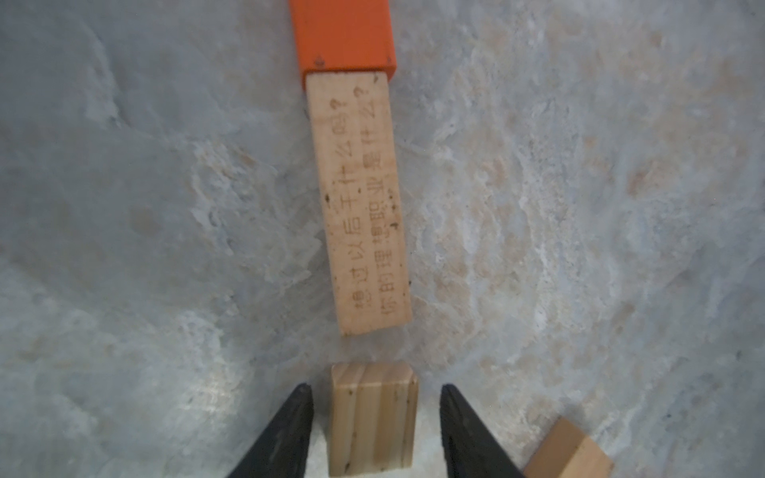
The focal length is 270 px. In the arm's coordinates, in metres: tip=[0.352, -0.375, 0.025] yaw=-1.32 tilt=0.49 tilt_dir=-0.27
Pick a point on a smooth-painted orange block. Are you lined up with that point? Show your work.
Smooth-painted orange block: at (341, 33)
Where the gripper would land: (377, 394)
Error right in the image ~ -0.014 m
Error up in the image ~ 0.108 m
Image right, in the arm's axes = (cos(yaw), sin(yaw)) = (cos(-1.32), sin(-1.32)) = (0.248, -0.969)
Image up, in the arm's axes = (-sin(yaw), cos(yaw)) = (0.969, 0.248)
Move = error right * image right + error up * image up = -0.014 * (0.248, -0.969) + 0.108 * (0.969, 0.248) = (0.101, 0.040) m
Goal = tip + move = (0.352, -0.375) + (0.101, 0.040) = (0.453, -0.335) m
Distance to move = sqrt(0.101**2 + 0.040**2) = 0.109 m
Lined up (within 0.02 m)? 0.109 >= 0.02, so no
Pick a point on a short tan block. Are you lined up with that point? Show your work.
Short tan block: at (372, 422)
Where the gripper would land: (377, 394)
Error right in the image ~ -0.003 m
Error up in the image ~ -0.007 m
Image right, in the arm's axes = (cos(yaw), sin(yaw)) = (cos(-1.32), sin(-1.32)) = (0.248, -0.969)
Image up, in the arm's axes = (-sin(yaw), cos(yaw)) = (0.969, 0.248)
Move = error right * image right + error up * image up = -0.003 * (0.248, -0.969) + (-0.007) * (0.969, 0.248) = (-0.008, 0.001) m
Goal = tip + move = (0.352, -0.375) + (-0.008, 0.001) = (0.344, -0.374) m
Distance to move = sqrt((-0.008)**2 + 0.001**2) = 0.008 m
Lined up (within 0.02 m)? 0.008 < 0.02, so yes
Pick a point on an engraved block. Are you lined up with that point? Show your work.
Engraved block: at (359, 202)
Where the gripper would land: (377, 394)
Error right in the image ~ -0.008 m
Error up in the image ~ 0.062 m
Image right, in the arm's axes = (cos(yaw), sin(yaw)) = (cos(-1.32), sin(-1.32)) = (0.248, -0.969)
Image up, in the arm's axes = (-sin(yaw), cos(yaw)) = (0.969, 0.248)
Move = error right * image right + error up * image up = -0.008 * (0.248, -0.969) + 0.062 * (0.969, 0.248) = (0.058, 0.023) m
Goal = tip + move = (0.352, -0.375) + (0.058, 0.023) = (0.410, -0.352) m
Distance to move = sqrt(0.058**2 + 0.023**2) = 0.062 m
Lined up (within 0.02 m)? 0.062 >= 0.02, so no
